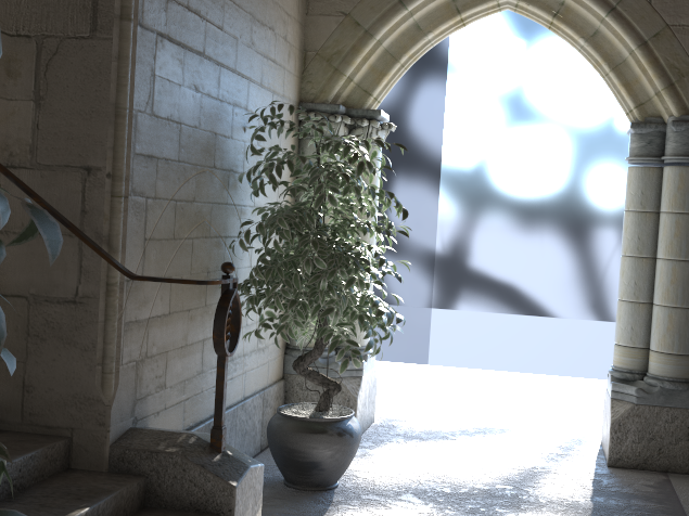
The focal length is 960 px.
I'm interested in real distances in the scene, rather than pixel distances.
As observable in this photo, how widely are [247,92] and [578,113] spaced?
10.2ft

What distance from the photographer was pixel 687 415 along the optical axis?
4613 millimetres

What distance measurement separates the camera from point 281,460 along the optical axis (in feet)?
13.2

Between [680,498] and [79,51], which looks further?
[680,498]

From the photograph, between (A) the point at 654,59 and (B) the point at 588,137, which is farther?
(B) the point at 588,137

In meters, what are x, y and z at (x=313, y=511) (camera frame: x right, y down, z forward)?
(-0.12, 0.99, 3.77)

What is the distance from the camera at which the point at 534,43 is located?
21.6ft

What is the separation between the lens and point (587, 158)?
6520mm

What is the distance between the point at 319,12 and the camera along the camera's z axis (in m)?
4.98

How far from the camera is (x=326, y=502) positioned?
3888 mm

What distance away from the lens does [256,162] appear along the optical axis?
4.35 meters

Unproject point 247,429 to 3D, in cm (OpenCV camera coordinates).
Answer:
(-44, 79, 444)

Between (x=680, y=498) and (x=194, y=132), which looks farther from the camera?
(x=680, y=498)

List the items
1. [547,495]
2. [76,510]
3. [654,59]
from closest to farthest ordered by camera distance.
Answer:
[76,510] → [547,495] → [654,59]

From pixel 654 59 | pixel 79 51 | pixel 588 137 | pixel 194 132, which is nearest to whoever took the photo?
pixel 79 51

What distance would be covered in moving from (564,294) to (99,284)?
420cm

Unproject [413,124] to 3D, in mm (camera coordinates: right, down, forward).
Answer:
(491, -945, 6769)

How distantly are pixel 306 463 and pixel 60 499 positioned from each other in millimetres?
1381

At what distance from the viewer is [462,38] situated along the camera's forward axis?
21.9 ft

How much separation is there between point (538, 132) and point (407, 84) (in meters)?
0.99

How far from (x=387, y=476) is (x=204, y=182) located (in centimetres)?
159

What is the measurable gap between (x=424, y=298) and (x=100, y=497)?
13.8 feet

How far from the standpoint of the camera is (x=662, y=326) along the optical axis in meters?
4.66
